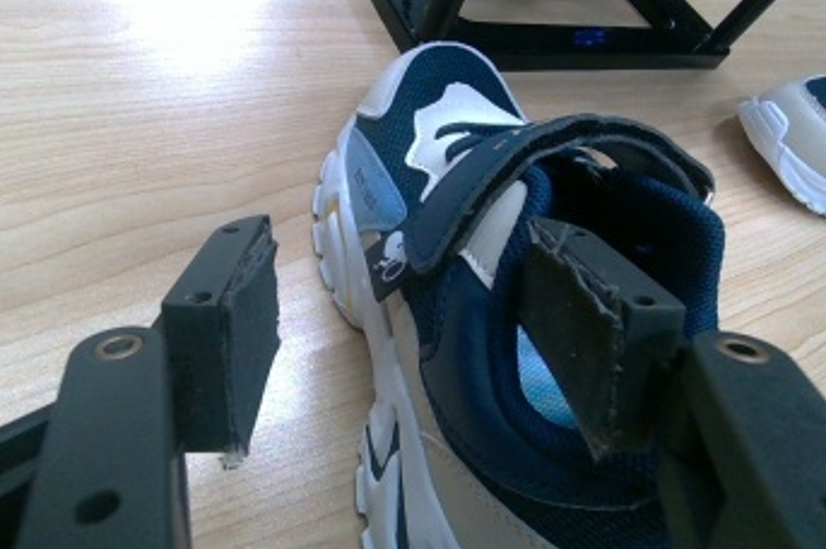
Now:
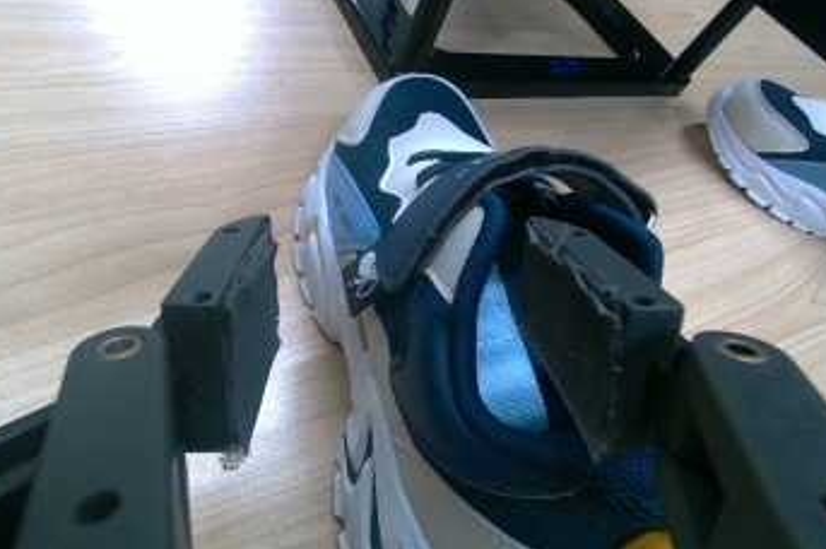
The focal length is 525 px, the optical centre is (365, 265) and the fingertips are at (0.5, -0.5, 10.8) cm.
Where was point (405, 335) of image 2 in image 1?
[438, 322]
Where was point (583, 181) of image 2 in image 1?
[633, 154]
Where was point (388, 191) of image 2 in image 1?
[415, 167]
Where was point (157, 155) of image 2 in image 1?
[169, 130]
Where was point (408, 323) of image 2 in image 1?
[440, 309]
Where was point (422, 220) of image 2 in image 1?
[453, 198]
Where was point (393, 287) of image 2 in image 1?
[424, 270]
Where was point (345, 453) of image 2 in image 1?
[368, 446]
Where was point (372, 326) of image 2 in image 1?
[398, 312]
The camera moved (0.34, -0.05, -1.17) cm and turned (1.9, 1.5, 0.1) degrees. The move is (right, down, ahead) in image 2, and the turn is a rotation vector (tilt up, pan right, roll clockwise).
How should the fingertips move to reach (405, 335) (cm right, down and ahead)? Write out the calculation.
Same point in image 1: (438, 322)
Lens distortion: small
Corrected for the turn = (438, 322) rotated by (-1.9, -1.5, -0.1) degrees = (424, 339)
Parallax in x = 424 - 405 = 19 px
Pixels from centre = 424 - 365 = 59 px
Depth = (focal length × move right - pixels from centre × move ahead) / parallax = (525 × 0.34 - 59 × (-1.17)) / 19 = (178.5 - (-69.03)) / 19 = 247.53 / 19 = 13.0 cm
Right of the camera = (x - centre x) × depth / focal length = (405 - 365) × 13.0 / 525 = 1.0 cm
Down from the camera = (y - centre y) × depth / focal length = (335 - 265) × 13.0 / 525 = 1.7 cm
Offset = (right, down, depth) - fingertips = (1.0, 1.7, 13.0) - (0.5, -0.5, 10.8) = (0.5, 2.2, 2.2) cm
Would closing now pinch that exact spot? no
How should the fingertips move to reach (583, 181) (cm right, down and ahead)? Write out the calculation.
Same point in image 1: (633, 154)
Lens distortion: small
Corrected for the turn = (633, 154) rotated by (-1.9, -1.5, -0.1) degrees = (614, 173)
Parallax in x = 614 - 583 = 31 px
Pixels from centre = 614 - 365 = 249 px
Depth = (focal length × move right - pixels from centre × move ahead) / parallax = (525 × 0.34 - 249 × (-1.17)) / 31 = (178.5 - (-291.33)) / 31 = 469.83 / 31 = 15.2 cm
Right of the camera = (x - centre x) × depth / focal length = (583 - 365) × 15.2 / 525 = 6.3 cm
Down from the camera = (y - centre y) × depth / focal length = (181 - 265) × 15.2 / 525 = -2.4 cm
Offset = (right, down, depth) - fingertips = (6.3, -2.4, 15.2) - (0.5, -0.5, 10.8) = (5.8, -1.9, 4.4) cm
Would closing now pinch that exact spot? no
